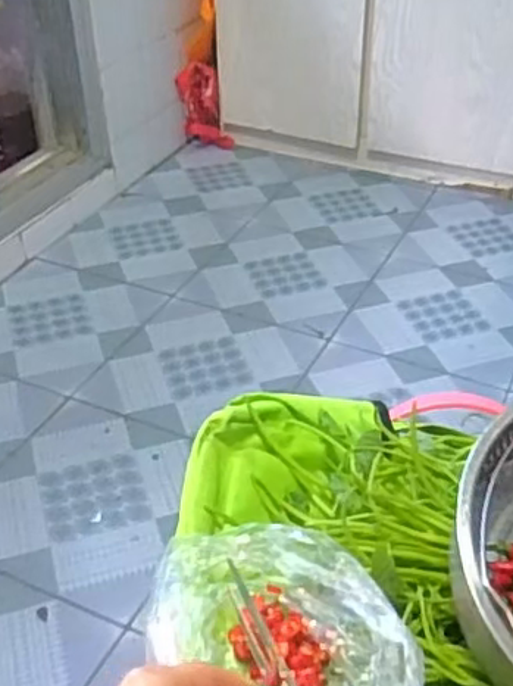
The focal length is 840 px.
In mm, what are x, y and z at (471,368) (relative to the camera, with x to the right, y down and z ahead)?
(332, 40, 1279)

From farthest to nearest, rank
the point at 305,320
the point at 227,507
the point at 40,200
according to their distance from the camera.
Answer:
the point at 40,200, the point at 305,320, the point at 227,507

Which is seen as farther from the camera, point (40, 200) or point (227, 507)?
point (40, 200)

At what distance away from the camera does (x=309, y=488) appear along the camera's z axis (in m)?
0.574

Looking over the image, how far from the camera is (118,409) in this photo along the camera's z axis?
1.203 m

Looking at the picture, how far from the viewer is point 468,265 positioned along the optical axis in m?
1.496

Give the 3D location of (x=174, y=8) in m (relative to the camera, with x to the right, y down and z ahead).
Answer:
(-0.161, -0.662, 1.678)

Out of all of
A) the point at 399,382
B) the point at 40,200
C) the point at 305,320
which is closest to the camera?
the point at 399,382

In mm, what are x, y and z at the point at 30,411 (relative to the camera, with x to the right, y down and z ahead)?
(-319, 97, 1204)

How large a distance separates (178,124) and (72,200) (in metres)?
0.345

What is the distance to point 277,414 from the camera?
23.32 inches

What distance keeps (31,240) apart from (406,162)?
75.9cm

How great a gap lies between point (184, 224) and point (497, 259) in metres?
0.590

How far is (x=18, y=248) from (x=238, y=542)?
1.113 m

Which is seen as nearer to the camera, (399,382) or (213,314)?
(399,382)

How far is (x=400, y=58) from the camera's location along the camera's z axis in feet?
5.246

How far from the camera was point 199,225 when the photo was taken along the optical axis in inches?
63.17

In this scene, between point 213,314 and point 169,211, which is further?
point 169,211

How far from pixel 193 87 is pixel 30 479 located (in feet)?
3.331

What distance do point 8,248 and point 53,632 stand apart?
29.46 inches

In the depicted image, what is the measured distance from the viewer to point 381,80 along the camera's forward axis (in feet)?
5.382

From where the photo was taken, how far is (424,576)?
0.490 m

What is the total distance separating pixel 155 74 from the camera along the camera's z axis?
5.600 feet
